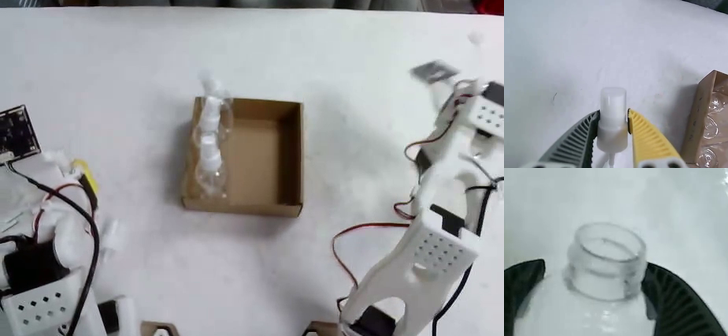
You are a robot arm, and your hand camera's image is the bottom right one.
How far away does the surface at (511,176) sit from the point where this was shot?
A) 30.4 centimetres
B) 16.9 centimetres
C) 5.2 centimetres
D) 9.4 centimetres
B
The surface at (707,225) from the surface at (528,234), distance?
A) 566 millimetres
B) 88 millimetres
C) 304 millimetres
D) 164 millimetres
B
